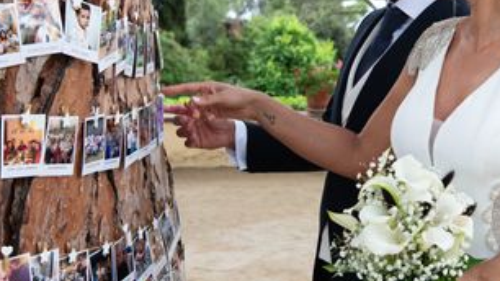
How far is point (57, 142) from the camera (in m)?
2.174
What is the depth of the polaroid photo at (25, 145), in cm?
209.6
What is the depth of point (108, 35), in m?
2.293
